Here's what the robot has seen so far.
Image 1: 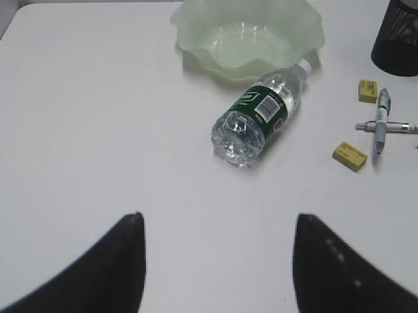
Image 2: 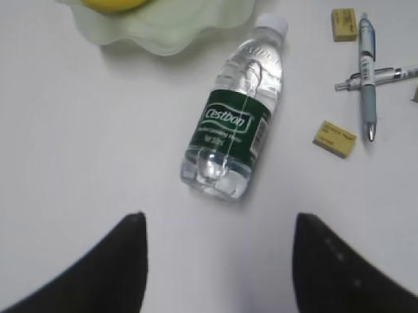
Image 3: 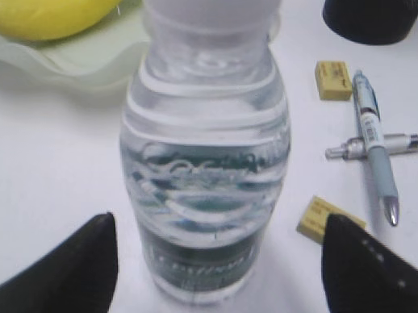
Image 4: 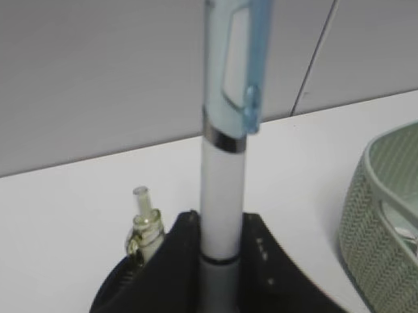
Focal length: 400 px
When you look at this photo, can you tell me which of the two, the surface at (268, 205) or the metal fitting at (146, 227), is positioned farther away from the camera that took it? surface at (268, 205)
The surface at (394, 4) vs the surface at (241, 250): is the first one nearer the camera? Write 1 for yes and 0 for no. 0
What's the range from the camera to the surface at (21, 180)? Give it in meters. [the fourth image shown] 0.29
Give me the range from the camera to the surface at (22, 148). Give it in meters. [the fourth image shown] 0.29
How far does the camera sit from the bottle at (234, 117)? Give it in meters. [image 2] 0.32
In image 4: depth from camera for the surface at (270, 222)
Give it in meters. 0.30
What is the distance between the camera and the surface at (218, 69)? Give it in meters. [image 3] 0.09
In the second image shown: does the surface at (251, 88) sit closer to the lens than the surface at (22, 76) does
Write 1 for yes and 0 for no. 1
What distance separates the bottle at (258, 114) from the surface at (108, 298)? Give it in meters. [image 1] 0.35
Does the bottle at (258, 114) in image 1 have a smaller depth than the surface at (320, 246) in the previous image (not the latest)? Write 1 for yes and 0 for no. 0
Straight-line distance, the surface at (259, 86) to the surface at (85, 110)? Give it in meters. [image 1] 0.23
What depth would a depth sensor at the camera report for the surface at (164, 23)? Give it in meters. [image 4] 0.26
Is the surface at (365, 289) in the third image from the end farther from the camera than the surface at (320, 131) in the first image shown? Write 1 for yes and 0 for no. 0
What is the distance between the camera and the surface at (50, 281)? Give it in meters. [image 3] 0.08
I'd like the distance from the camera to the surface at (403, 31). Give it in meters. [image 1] 0.52
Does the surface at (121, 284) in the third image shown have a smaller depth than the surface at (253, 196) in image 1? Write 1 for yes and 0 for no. 1
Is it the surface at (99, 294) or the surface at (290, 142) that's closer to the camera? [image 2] surface at (99, 294)
